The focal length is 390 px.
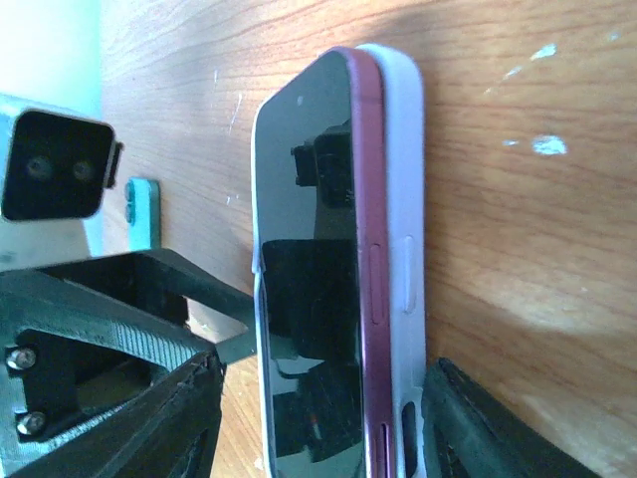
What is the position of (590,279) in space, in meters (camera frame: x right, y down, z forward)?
(0.051, 0.008, 0.071)

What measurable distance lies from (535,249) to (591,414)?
0.106 feet

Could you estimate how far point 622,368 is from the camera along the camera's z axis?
0.068 m

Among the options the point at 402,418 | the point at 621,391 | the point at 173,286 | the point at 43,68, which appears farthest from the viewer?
the point at 43,68

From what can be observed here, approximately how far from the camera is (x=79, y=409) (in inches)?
5.43

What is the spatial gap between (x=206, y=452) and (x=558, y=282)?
8.3 cm

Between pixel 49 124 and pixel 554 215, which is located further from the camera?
pixel 49 124

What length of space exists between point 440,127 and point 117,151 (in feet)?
0.465

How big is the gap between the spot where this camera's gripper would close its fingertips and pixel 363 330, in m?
0.018

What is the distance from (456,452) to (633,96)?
7.1cm

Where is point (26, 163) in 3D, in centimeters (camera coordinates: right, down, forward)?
(-10.5, -2.6, 13.9)

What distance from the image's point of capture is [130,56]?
333mm

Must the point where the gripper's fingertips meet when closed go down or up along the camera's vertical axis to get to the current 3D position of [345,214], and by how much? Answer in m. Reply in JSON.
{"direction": "up", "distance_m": 0.038}

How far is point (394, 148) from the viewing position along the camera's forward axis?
0.280 ft

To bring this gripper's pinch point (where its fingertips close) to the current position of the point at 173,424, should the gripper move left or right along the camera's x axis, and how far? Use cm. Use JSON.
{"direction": "left", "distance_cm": 2.7}

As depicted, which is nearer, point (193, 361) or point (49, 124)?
point (193, 361)

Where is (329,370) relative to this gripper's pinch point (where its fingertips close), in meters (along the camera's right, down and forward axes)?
(0.002, 0.002, 0.004)

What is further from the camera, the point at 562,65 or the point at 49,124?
the point at 49,124

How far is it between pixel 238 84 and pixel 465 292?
0.139m

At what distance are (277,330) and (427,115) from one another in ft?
0.257

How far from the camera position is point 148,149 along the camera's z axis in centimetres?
30.3

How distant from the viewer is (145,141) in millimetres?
309

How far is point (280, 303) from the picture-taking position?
122 mm

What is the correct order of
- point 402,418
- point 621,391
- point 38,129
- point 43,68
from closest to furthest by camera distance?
point 621,391
point 402,418
point 38,129
point 43,68

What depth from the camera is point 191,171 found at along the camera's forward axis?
23.2cm

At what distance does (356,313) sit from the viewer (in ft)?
0.286

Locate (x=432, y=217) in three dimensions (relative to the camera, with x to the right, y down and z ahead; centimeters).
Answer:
(2.9, -0.5, 9.8)
